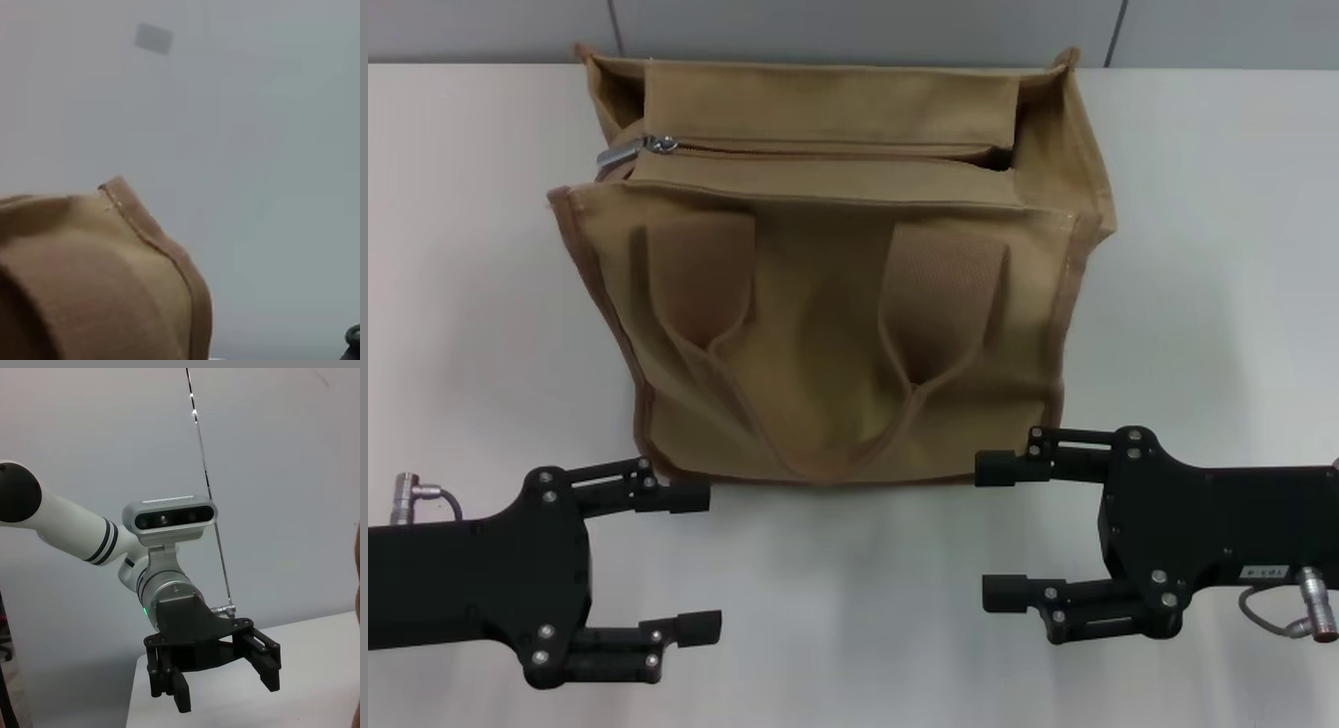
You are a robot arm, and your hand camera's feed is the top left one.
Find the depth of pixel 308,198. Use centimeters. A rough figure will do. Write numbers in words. Ninety-three centimetres
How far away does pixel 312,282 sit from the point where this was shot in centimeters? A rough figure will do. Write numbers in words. Ninety-four centimetres
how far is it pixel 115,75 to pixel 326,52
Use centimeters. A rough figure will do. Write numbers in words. Nineteen centimetres
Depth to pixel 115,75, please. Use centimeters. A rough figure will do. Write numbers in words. Ninety-five centimetres
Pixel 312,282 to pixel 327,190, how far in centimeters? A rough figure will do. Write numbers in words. Nine centimetres
